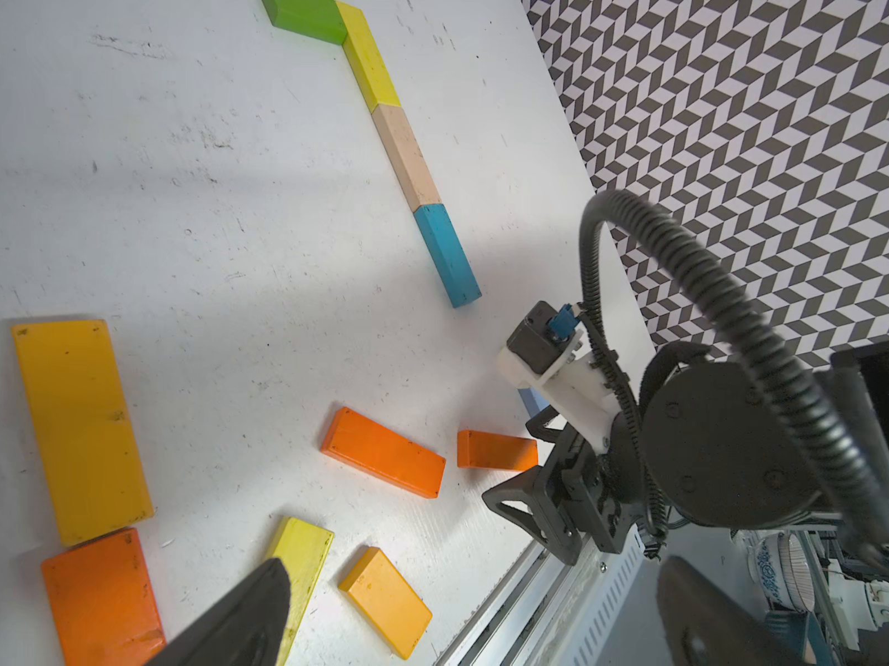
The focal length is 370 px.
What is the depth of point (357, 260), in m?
0.30
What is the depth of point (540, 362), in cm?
23.4
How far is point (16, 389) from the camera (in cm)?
16.2
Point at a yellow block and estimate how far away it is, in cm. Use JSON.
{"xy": [78, 408], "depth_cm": 16.5}
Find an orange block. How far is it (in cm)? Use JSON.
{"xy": [100, 598], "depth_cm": 15.9}
